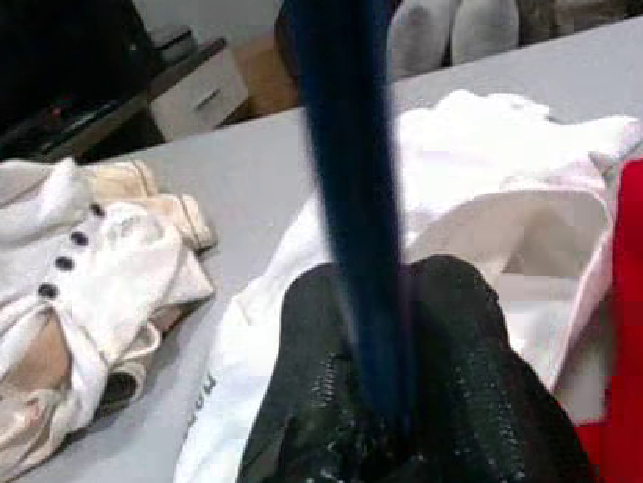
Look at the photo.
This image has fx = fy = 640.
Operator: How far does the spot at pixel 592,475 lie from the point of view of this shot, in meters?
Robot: 0.061 meters
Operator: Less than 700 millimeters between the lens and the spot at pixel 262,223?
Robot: Yes
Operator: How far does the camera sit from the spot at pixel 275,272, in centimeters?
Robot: 35.5 centimeters
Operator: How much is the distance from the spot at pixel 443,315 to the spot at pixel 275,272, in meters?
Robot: 0.284 meters
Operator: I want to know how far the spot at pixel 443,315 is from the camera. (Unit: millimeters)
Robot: 73 millimeters
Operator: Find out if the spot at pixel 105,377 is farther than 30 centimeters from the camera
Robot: Yes
